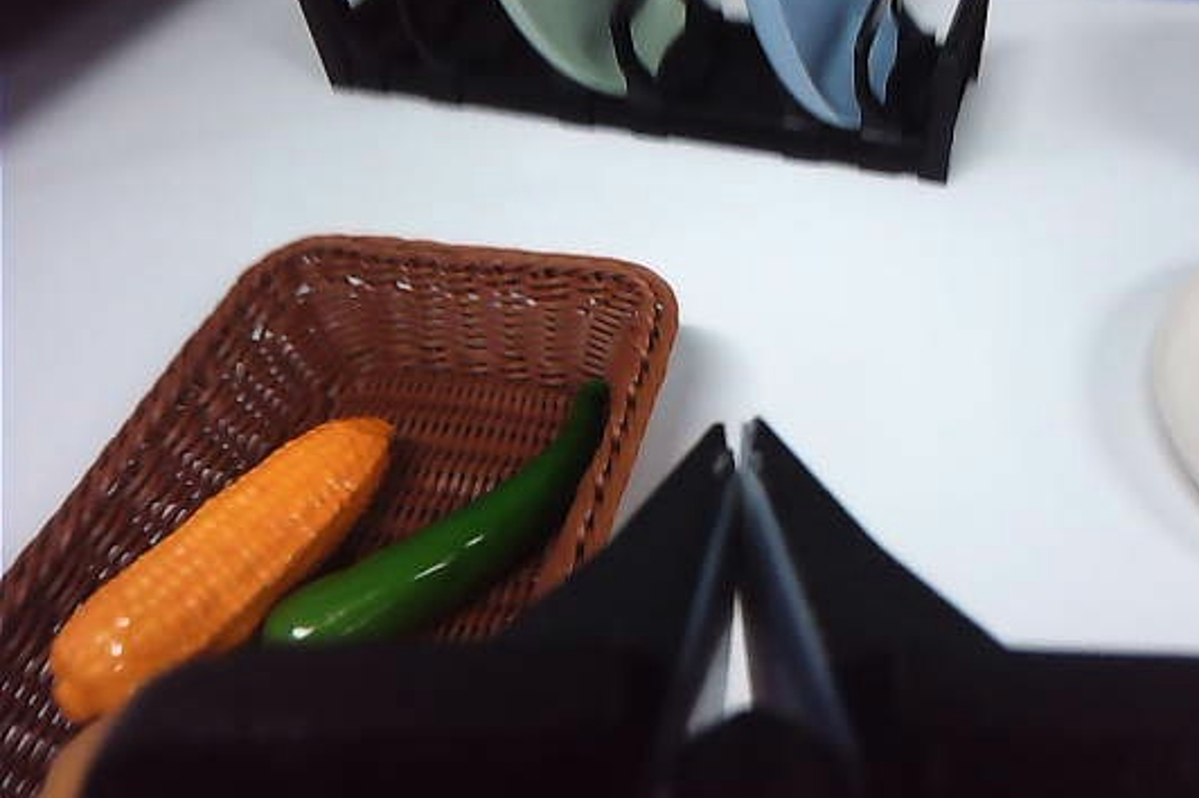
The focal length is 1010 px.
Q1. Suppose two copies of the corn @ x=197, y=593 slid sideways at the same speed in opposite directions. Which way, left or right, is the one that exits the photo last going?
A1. right

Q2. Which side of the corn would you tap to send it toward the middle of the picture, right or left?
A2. left

